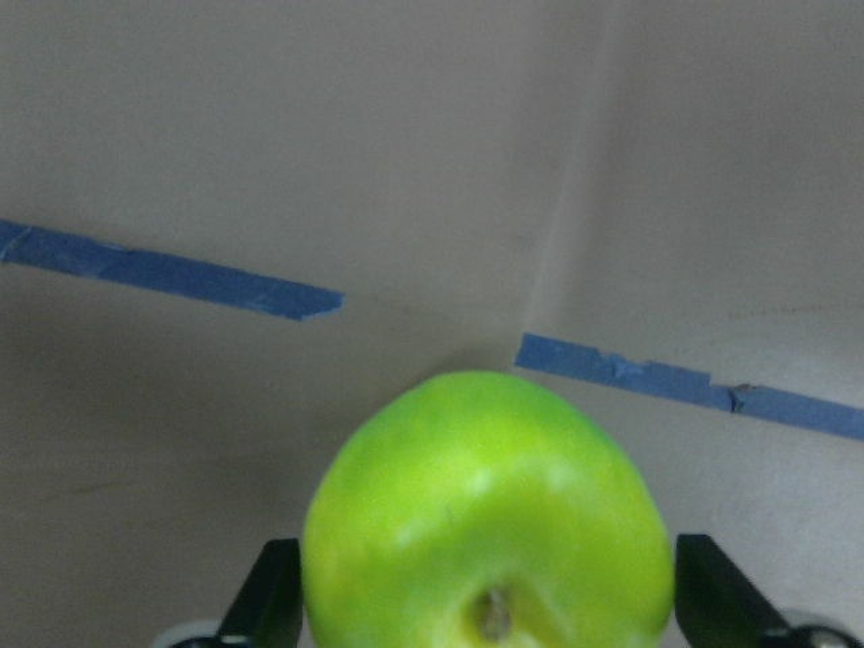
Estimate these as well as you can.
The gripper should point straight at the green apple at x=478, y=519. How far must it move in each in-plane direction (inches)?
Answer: 0.1 inches left, then 0.8 inches up
